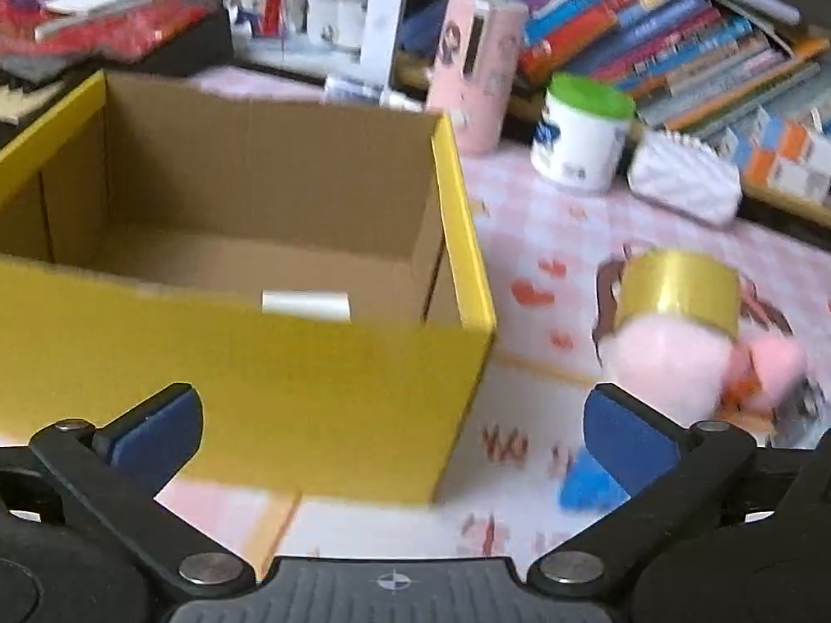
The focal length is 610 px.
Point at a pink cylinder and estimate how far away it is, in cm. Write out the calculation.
Position in the image: (478, 68)
Endpoints: (433, 63), (513, 82)
Span in pixels = √((513 - 433)² + (82 - 63)²) = 82 px
Actual span ≈ 8.3 cm
Depth = focal length × actual span / span in pixels = 610 × 8.3 / 82 = 61.7 cm
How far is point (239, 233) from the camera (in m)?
0.430
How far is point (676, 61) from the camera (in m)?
0.658
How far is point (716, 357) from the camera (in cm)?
28.6
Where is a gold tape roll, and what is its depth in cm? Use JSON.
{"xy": [680, 294], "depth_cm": 33.4}
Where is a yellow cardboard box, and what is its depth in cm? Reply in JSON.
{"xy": [199, 364], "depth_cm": 21.7}
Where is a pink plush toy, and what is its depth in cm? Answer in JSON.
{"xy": [667, 364], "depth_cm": 29.2}
